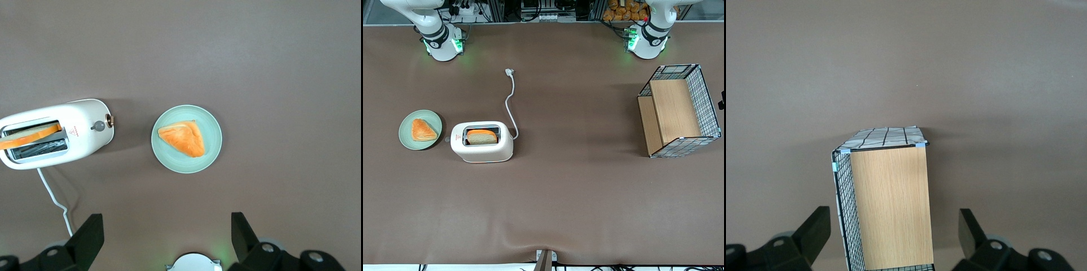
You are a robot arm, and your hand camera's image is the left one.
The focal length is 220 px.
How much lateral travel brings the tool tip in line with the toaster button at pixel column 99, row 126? 180 mm left
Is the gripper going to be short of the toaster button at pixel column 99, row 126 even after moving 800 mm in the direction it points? No
